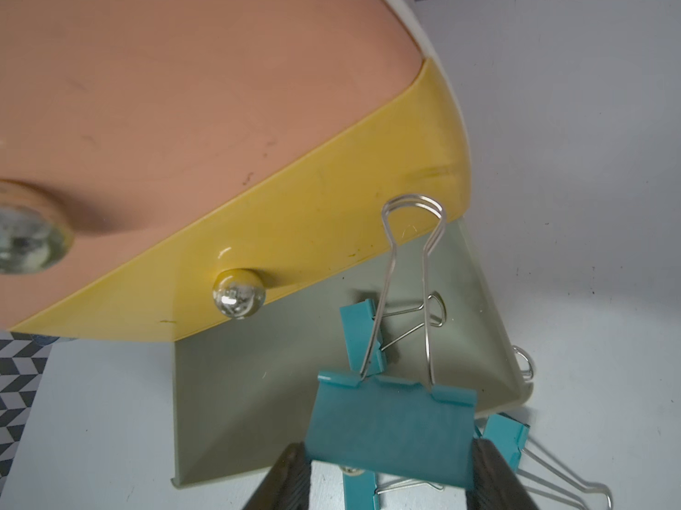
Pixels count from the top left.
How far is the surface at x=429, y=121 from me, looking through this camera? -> around 81 millimeters
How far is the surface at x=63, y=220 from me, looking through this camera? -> around 84 millimeters
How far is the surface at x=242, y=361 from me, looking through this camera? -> around 241 millimeters
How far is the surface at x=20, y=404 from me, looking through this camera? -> around 504 millimeters
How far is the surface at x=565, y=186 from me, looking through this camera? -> around 213 millimeters
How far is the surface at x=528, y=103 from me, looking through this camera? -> around 242 millimeters
